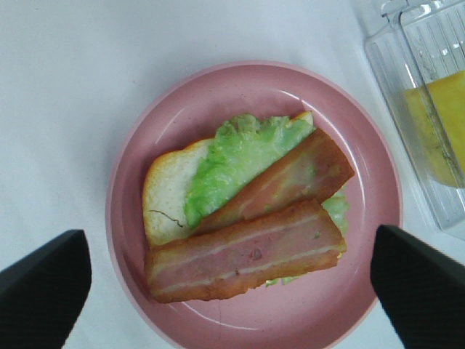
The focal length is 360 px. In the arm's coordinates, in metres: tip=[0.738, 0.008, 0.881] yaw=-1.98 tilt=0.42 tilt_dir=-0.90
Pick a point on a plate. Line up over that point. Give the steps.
Plate: at (307, 313)
Going straight down, the gripper lands at: (190, 206)
Gap right in the image ~ 0.090 m
Gap up in the image ~ -0.082 m
Image right, in the arm's axes = (cos(yaw), sin(yaw)) = (cos(-1.98), sin(-1.98)) = (-0.398, -0.917)
Image up, in the arm's axes = (-sin(yaw), cos(yaw)) = (0.917, -0.398)
Move = gap right * image right + gap up * image up = 0.090 * (-0.398, -0.917) + (-0.082) * (0.917, -0.398) = (-0.111, -0.050) m
Goal = tip + move = (0.738, 0.008) + (-0.111, -0.050) = (0.627, -0.042) m
Distance to move = sqrt((-0.111)**2 + (-0.050)**2) = 0.122 m
Already lined up (within 0.02 m)? 0.122 >= 0.02, so no
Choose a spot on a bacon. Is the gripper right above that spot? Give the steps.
Bacon: at (296, 240)
Going straight down, the gripper lands at: (190, 206)
Gap right in the image ~ 0.071 m
Gap up in the image ~ -0.023 m
Image right, in the arm's axes = (cos(yaw), sin(yaw)) = (cos(-1.98), sin(-1.98)) = (-0.398, -0.917)
Image up, in the arm's axes = (-sin(yaw), cos(yaw)) = (0.917, -0.398)
Move = gap right * image right + gap up * image up = 0.071 * (-0.398, -0.917) + (-0.023) * (0.917, -0.398) = (-0.049, -0.056) m
Goal = tip + move = (0.738, 0.008) + (-0.049, -0.056) = (0.689, -0.048) m
Distance to move = sqrt((-0.049)**2 + (-0.056)**2) = 0.074 m
Lined up (within 0.02 m)? 0.074 >= 0.02, so no
